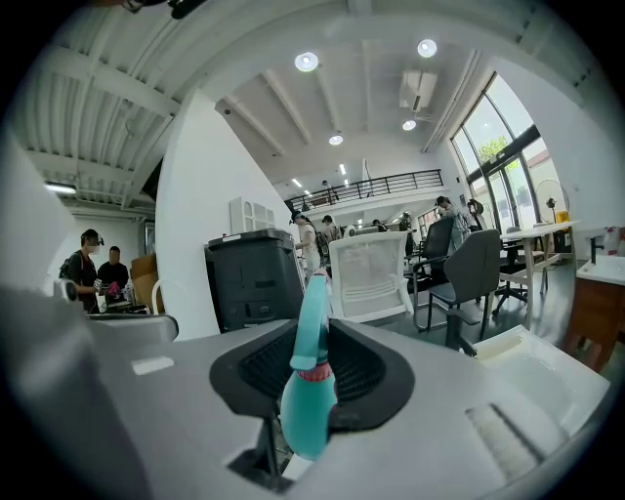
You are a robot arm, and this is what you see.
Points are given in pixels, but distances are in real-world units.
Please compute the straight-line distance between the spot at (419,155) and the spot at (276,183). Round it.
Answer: 237 inches
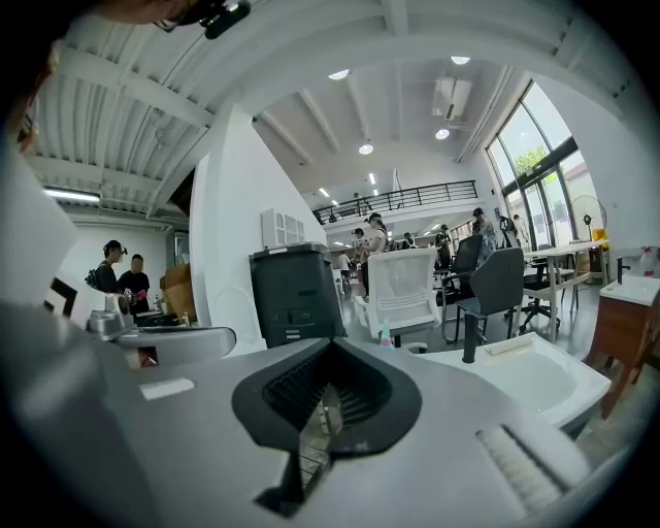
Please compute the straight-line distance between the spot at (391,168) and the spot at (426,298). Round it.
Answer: 231 inches
